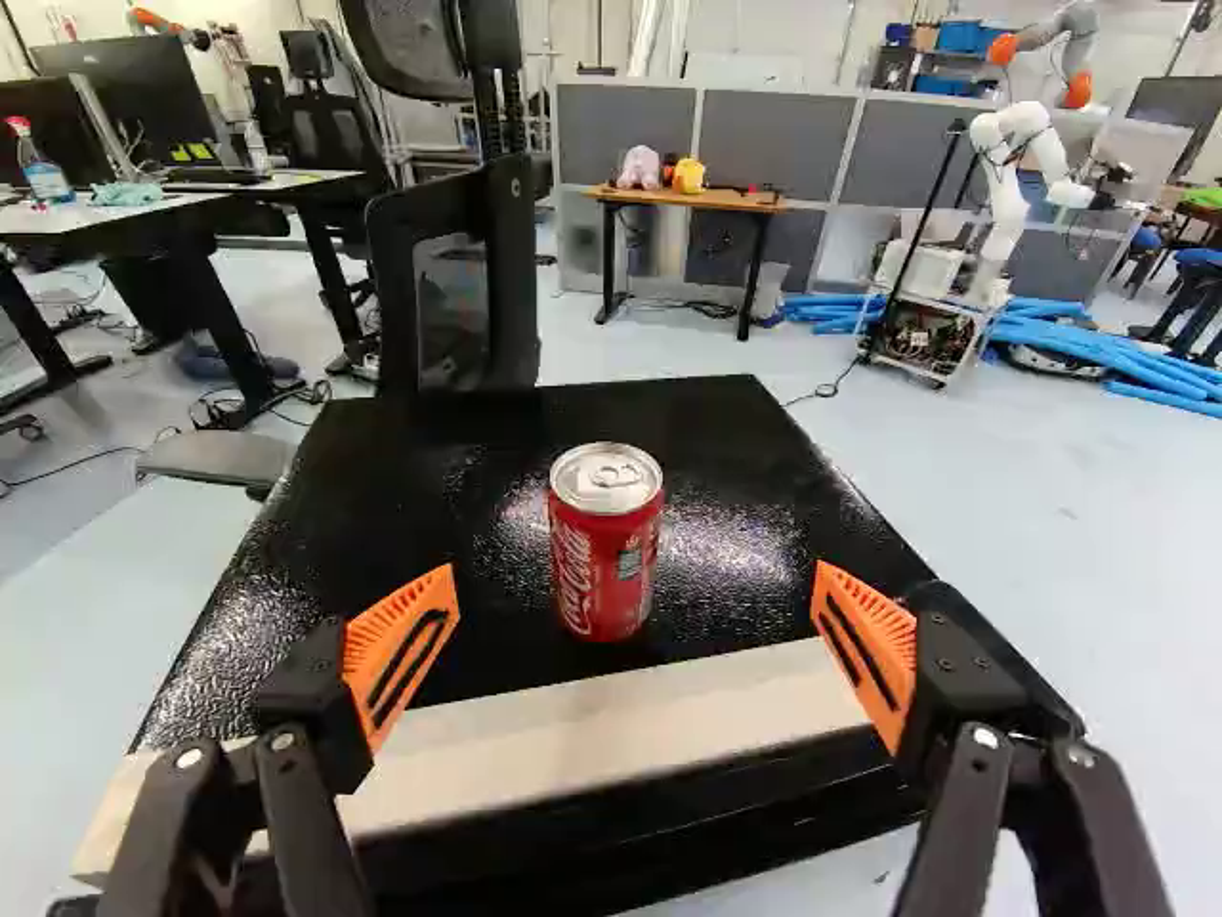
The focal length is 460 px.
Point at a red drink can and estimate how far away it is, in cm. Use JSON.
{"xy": [608, 543], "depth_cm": 21.3}
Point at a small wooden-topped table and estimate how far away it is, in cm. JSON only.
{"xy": [688, 197], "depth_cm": 238.9}
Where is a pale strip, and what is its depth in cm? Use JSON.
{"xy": [590, 736], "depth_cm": 22.5}
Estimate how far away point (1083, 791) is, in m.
0.092
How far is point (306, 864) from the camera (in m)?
0.082
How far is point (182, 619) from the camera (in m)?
1.126
